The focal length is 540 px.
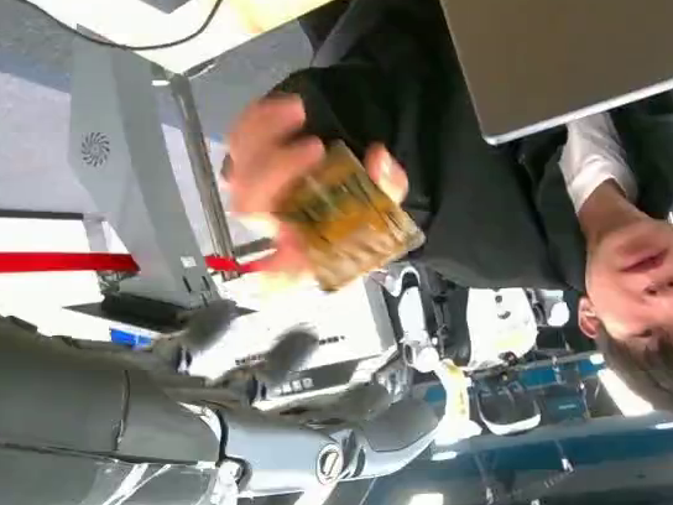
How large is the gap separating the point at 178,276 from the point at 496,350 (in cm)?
116.8

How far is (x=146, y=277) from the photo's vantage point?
4.440 ft

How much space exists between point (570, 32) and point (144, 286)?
1306mm

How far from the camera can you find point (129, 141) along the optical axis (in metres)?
1.35

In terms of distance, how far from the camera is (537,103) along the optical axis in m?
0.20

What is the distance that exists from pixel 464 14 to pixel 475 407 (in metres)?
2.01

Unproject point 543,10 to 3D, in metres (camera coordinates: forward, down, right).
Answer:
(0.213, -0.094, 0.080)

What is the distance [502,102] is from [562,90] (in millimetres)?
21

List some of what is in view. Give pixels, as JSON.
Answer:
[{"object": "small brownish card", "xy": [345, 217]}]

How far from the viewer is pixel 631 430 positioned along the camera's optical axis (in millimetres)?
3588

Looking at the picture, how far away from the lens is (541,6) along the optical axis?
21.3 centimetres

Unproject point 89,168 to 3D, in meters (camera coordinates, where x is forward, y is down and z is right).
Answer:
(1.384, -0.223, -0.659)

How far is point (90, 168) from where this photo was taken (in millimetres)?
1382

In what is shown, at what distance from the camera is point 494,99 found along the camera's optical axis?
20.9 cm

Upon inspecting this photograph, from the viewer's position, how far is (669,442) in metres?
3.56
